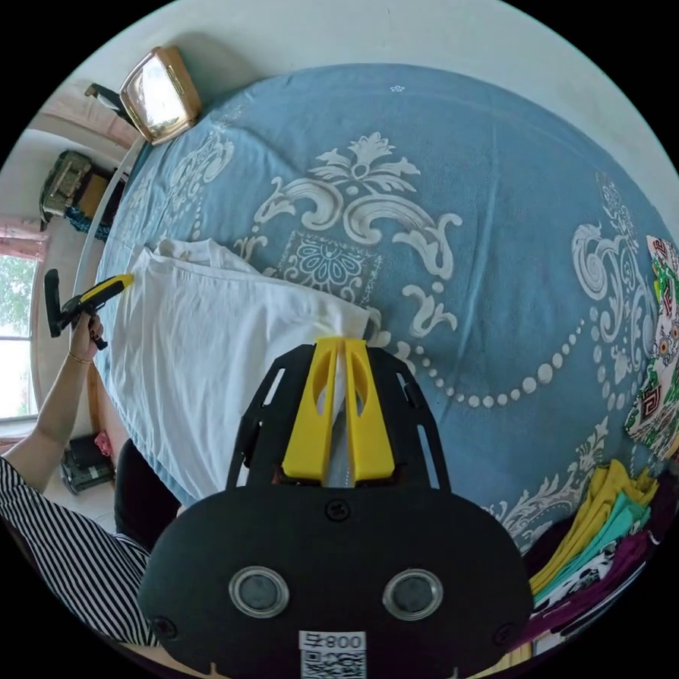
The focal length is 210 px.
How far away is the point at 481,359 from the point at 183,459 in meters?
0.565

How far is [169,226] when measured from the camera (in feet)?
1.261

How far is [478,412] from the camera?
0.674 feet

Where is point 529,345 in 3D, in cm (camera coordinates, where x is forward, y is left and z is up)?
(18.9, -22.3, -0.5)

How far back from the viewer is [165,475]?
0.361 metres

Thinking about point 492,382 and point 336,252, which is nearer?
point 492,382

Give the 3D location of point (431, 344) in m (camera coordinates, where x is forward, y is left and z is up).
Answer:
(0.226, -0.104, -0.005)

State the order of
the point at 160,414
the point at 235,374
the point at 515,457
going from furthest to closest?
the point at 160,414 → the point at 235,374 → the point at 515,457

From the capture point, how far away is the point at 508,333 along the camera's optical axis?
0.199 meters

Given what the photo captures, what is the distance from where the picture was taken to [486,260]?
20.7 centimetres

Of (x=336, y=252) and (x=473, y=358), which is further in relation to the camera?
(x=336, y=252)

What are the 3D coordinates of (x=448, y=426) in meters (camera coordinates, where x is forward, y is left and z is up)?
(0.215, -0.126, -0.100)

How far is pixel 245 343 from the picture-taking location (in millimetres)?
290

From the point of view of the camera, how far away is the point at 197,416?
326 millimetres

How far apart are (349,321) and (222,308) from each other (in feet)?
0.691

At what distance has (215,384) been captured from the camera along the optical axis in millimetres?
310

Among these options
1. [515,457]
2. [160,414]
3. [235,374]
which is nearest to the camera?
[515,457]

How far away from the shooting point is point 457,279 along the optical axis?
218 millimetres

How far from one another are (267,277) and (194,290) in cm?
17.5

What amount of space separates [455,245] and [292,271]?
0.211m

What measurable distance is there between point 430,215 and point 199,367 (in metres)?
0.424

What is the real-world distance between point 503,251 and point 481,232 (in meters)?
0.034

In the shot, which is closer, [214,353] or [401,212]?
[401,212]
